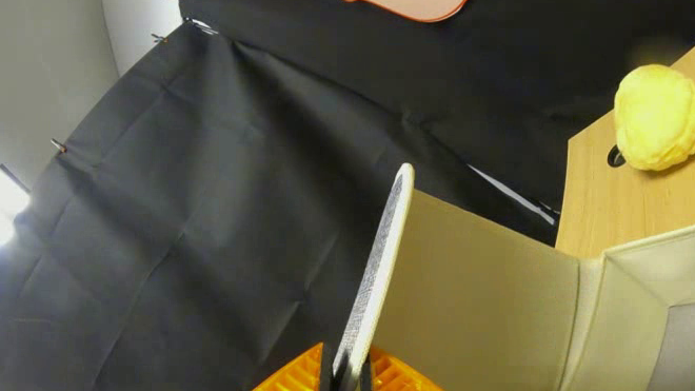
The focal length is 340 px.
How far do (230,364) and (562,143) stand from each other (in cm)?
106.7

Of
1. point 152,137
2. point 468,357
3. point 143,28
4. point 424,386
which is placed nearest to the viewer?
point 424,386

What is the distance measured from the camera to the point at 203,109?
99.9 centimetres

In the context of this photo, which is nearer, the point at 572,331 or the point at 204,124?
the point at 572,331

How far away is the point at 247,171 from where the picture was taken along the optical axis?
0.916 metres

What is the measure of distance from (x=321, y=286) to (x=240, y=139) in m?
0.518

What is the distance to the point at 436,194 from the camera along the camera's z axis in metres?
0.873

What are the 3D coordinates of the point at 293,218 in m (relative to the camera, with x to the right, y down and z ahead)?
(-0.138, 0.067, 0.870)

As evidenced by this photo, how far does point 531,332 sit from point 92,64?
10.626ft

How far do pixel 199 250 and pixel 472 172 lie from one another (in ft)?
2.587

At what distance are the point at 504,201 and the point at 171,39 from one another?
1.344 meters

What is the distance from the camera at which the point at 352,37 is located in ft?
2.758

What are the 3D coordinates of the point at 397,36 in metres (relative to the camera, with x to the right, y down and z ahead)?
(0.124, -0.456, 0.773)

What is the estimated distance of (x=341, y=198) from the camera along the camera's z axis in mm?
886

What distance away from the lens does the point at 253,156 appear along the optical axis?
0.928 metres

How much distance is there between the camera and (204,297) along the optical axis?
2.627 feet

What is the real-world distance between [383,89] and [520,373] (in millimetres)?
921

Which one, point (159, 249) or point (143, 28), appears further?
point (143, 28)

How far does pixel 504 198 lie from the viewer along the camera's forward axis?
0.918 metres

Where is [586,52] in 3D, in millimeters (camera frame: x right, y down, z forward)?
(493, -343, 529)

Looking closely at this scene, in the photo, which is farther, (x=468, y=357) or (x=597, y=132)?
(x=597, y=132)

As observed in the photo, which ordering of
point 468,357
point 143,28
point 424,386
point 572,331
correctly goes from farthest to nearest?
point 143,28
point 572,331
point 468,357
point 424,386

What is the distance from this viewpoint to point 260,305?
2.626 ft
